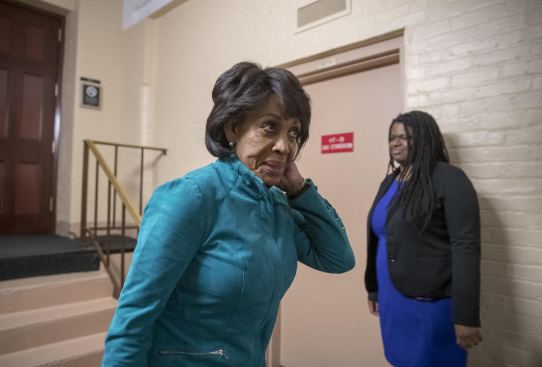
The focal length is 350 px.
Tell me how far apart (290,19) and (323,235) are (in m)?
2.16

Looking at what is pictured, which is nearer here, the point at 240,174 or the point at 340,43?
the point at 240,174

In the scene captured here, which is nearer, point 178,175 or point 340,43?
point 340,43

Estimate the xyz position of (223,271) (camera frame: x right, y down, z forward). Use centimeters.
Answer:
(-10, 18, 72)

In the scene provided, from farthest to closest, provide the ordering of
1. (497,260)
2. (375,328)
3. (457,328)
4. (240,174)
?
(375,328)
(497,260)
(457,328)
(240,174)

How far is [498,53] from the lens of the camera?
1659mm

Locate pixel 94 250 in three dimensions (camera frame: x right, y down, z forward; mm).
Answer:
(-1507, 574, 2947)

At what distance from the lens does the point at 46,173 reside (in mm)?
3996

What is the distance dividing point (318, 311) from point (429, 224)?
51.7 inches

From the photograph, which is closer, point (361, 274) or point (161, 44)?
point (361, 274)

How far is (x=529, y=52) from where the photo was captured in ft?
5.16

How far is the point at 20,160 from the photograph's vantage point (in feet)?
12.4

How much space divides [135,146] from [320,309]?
7.86ft

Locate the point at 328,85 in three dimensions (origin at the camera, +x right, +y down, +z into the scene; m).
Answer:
(0.41, -0.70, 2.47)

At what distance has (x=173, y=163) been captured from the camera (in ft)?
11.6

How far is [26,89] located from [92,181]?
4.00ft

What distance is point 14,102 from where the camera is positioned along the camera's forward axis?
147 inches

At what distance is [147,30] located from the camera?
3877 millimetres

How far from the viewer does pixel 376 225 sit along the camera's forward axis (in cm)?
162

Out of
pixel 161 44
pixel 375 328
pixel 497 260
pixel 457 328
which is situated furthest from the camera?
pixel 161 44

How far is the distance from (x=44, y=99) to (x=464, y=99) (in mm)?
4248

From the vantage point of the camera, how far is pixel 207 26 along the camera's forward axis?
131 inches

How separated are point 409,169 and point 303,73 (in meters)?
1.26
